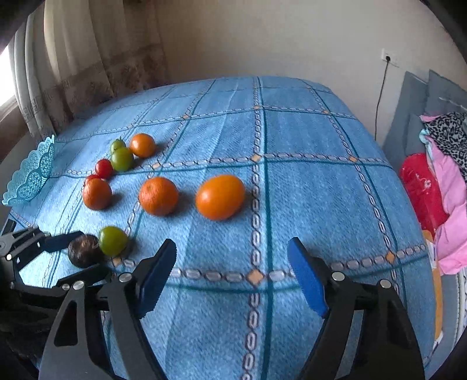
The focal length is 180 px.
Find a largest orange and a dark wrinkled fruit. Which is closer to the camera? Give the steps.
Largest orange: at (158, 197), depth ≈ 14.8 cm
Dark wrinkled fruit: at (85, 252), depth ≈ 12.0 cm
Compare the depths: 12.0 < 14.8
Answer: dark wrinkled fruit
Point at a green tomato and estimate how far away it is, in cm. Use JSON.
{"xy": [112, 239], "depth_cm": 13.0}
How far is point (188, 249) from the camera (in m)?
0.141
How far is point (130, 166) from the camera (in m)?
0.213
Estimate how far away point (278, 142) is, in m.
0.215
